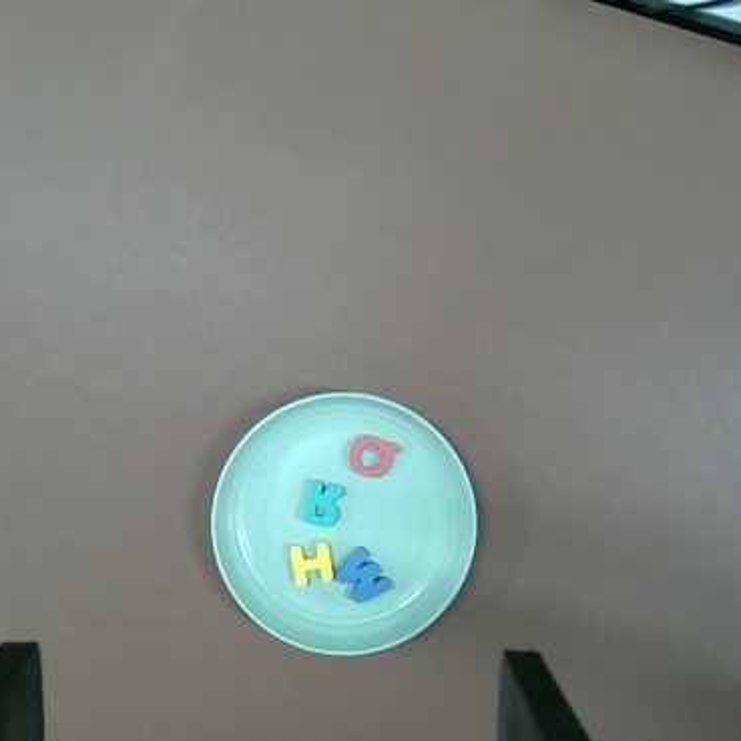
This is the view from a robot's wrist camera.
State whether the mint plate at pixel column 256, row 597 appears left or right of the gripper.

Left.

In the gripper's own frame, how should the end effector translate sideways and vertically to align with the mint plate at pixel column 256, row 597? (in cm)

Left by 4.1 centimetres, then down by 13.1 centimetres.

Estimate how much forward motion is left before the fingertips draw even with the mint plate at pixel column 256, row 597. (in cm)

About 42.2 centimetres.

